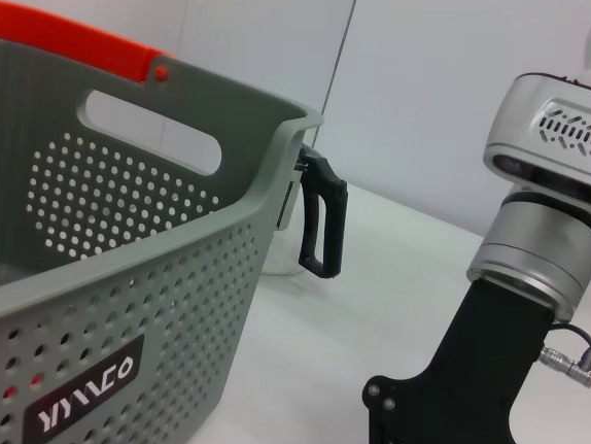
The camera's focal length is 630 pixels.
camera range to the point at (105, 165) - 0.423 metres
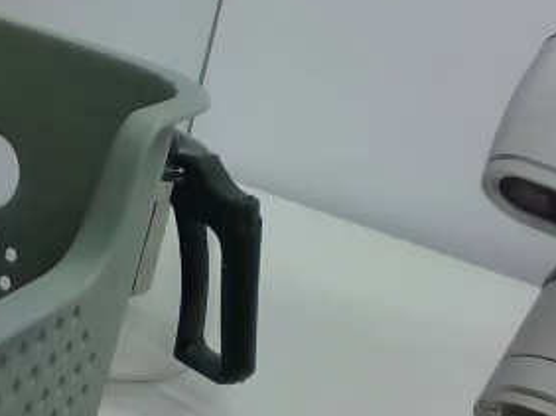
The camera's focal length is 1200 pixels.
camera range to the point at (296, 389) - 0.635 metres
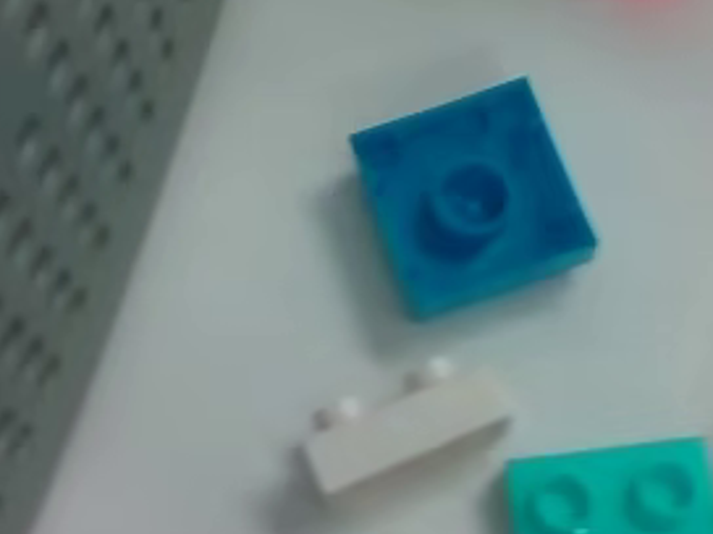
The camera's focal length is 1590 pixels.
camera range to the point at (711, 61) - 0.274 metres
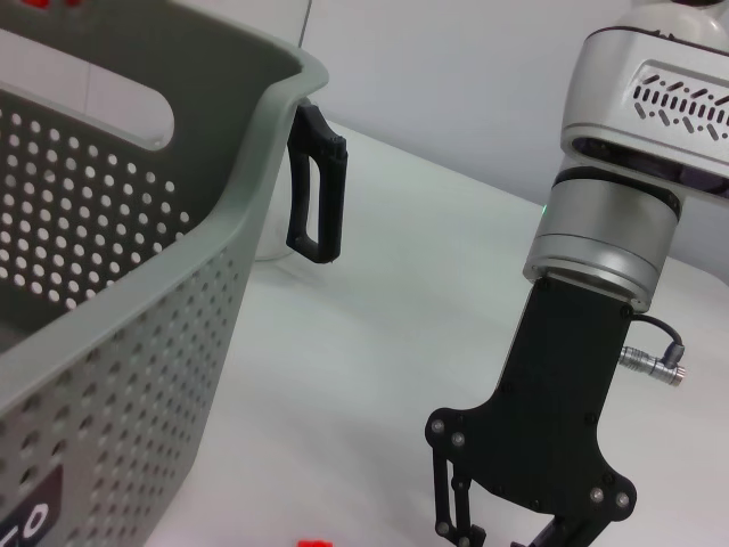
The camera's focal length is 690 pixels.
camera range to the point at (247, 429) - 0.362 metres
